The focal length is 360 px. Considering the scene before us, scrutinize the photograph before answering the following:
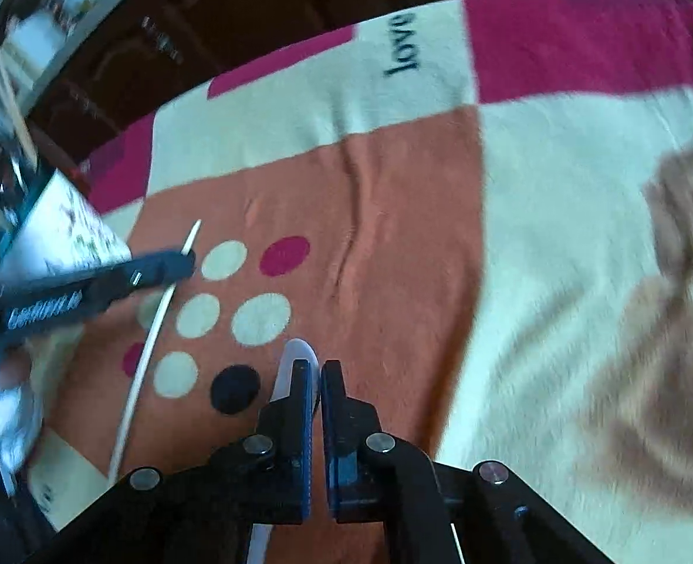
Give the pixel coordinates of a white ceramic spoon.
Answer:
(295, 353)

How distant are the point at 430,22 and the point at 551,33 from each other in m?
0.087

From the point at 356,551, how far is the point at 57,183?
0.328m

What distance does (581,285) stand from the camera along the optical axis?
132mm

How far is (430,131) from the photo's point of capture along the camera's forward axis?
208 millimetres

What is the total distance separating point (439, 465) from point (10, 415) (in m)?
0.190

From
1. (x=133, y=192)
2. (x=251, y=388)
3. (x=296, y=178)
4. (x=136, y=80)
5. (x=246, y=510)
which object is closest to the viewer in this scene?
(x=246, y=510)

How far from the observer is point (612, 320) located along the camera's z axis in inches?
4.68

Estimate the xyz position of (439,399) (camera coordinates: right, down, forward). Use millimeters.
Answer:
(38, 46, 135)

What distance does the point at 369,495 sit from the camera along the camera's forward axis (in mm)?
70

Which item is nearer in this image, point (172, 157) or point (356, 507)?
point (356, 507)

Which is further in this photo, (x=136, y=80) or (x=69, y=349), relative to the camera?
(x=136, y=80)

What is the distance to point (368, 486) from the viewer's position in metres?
0.073

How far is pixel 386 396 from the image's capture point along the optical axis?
0.147 meters

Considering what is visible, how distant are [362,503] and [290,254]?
0.163 meters

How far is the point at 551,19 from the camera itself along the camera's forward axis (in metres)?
0.165

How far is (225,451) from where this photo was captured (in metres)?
0.076

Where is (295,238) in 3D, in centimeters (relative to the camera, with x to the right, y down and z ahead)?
(-3.1, -2.7, 21.9)
